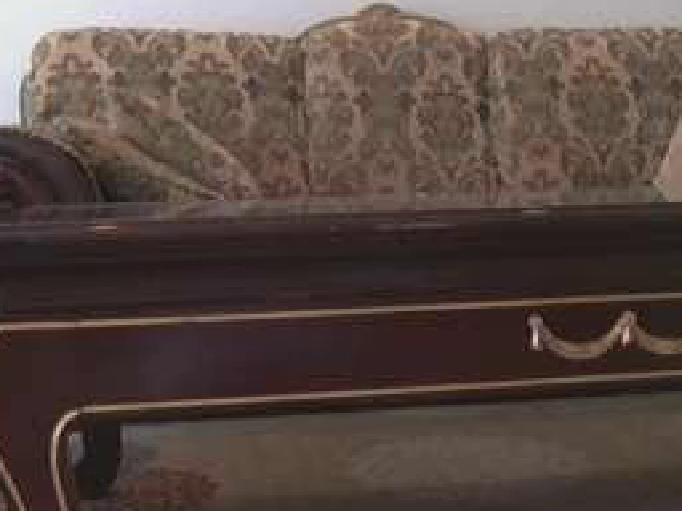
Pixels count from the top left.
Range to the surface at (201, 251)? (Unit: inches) about 43.0 in
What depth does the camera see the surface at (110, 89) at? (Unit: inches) about 112.5 in
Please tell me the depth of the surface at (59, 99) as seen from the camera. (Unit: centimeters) about 284.1 cm
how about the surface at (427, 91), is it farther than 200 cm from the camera yes
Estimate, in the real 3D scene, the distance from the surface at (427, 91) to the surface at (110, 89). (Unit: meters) about 0.886 m
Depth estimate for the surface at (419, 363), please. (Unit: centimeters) about 117.0 cm
